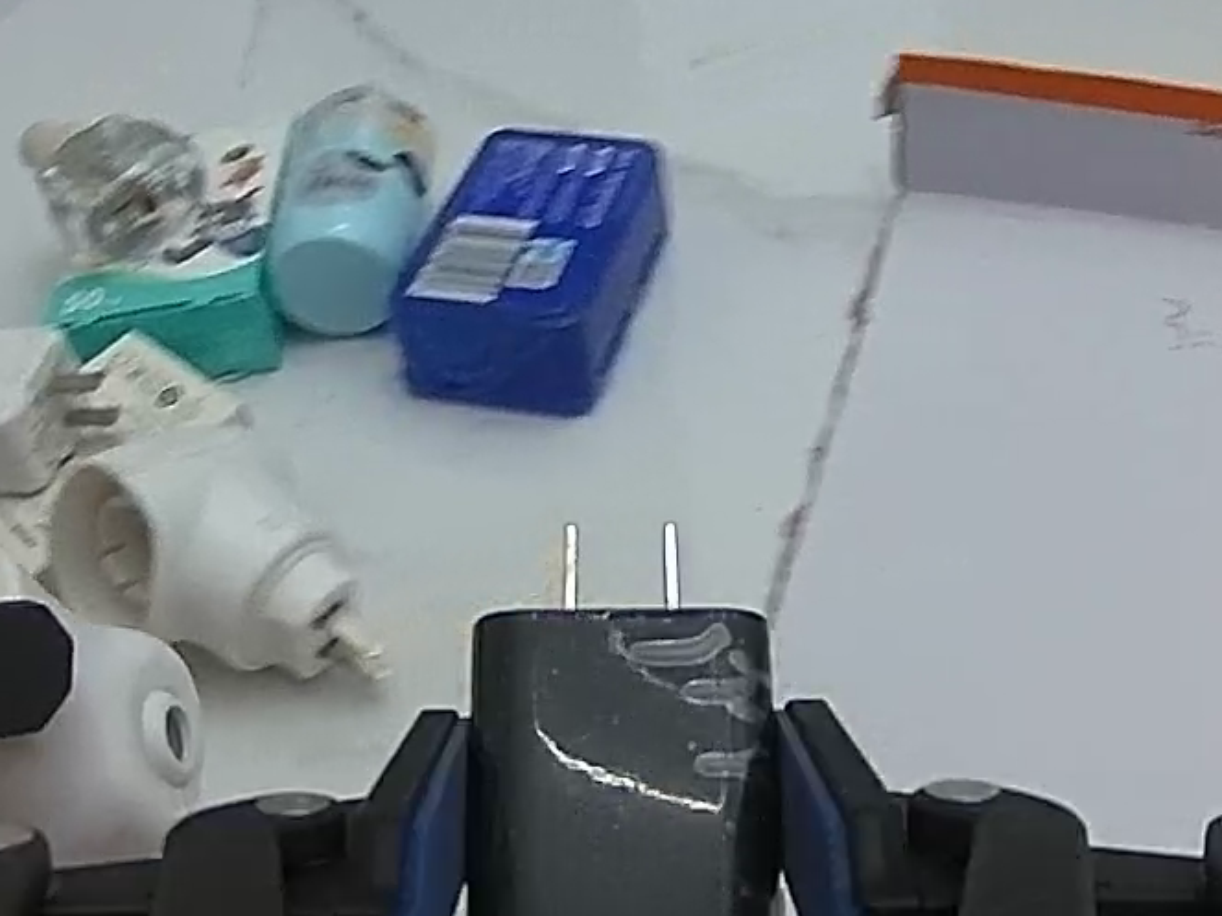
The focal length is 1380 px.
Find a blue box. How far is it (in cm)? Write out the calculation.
Location: (537, 255)
Endpoints: (432, 225), (633, 310)
Size in the image = √((633 − 432)² + (310 − 225)²) = 218 px
Physical size ≈ 6.2 cm
Distance = focal length × physical size / size in the image = 1380 × 6.2 / 218 = 39.2 cm
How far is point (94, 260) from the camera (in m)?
0.407
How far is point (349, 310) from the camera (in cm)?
40.0
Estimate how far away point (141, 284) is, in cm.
39.4
